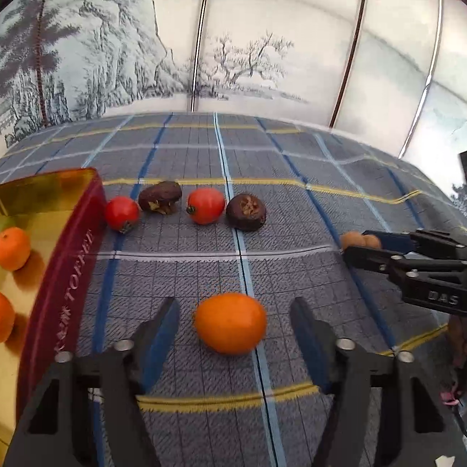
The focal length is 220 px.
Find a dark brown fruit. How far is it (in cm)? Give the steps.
Position in the image: (246, 213)
Opposite edges: (226, 208), (266, 216)
Apparent size = √((266 - 226)² + (216 - 208)²) = 41 px
True size ≈ 3.5 cm
Depth = focal length × true size / apparent size = 220 × 3.5 / 41 = 18.8 cm
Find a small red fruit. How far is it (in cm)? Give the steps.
Position in the image: (206, 203)
Opposite edges: (187, 203), (224, 208)
Apparent size = √((224 - 187)² + (208 - 203)²) = 37 px
True size ≈ 3.2 cm
Depth = focal length × true size / apparent size = 220 × 3.2 / 37 = 19.0 cm
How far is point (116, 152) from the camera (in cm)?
28.4
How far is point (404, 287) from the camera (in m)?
0.106
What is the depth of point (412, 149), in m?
0.771
